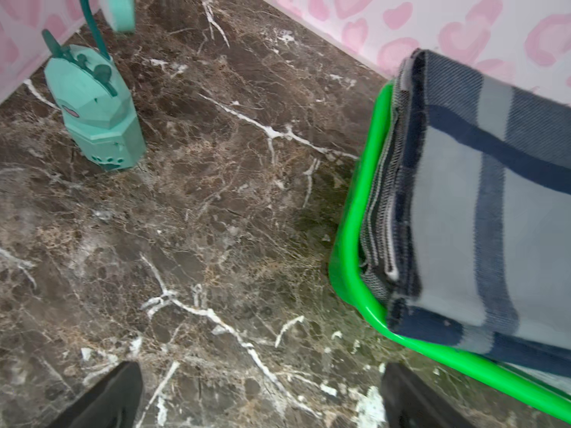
The small mint-green gadget at <95, 115> within 30 cm of the fingers' ends?
Options: Yes | No
Answer: Yes
